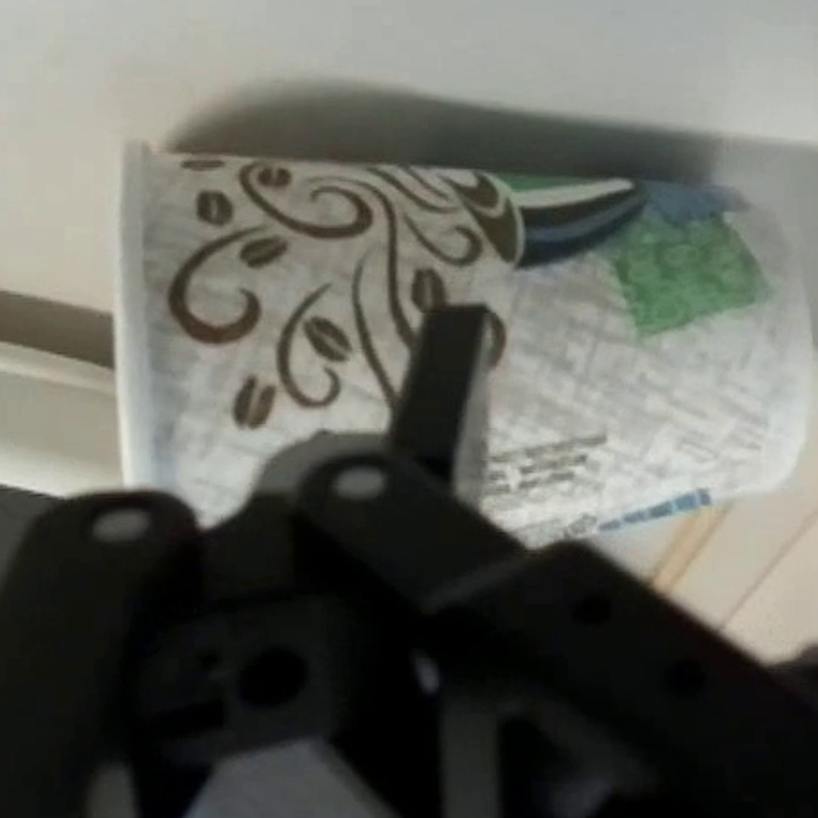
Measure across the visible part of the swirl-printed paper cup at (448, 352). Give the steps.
Real size ≈ 11.4 cm
Opposite edges: (117, 329), (806, 377)
Apparent size = √((806 − 117)² + (377 − 329)²) = 691 px
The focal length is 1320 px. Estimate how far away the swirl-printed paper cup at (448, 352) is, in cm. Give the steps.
Depth = focal length × real size ÷ apparent size = 1320 × 11.4 ÷ 691 = 21.8 cm
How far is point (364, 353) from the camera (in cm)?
20.2
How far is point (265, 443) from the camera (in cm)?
19.5
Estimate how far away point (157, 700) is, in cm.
9.9
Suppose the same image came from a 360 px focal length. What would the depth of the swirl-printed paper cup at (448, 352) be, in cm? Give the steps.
Depth = focal length × real size ÷ apparent size = 360 × 11.4 ÷ 691 = 5.9 cm
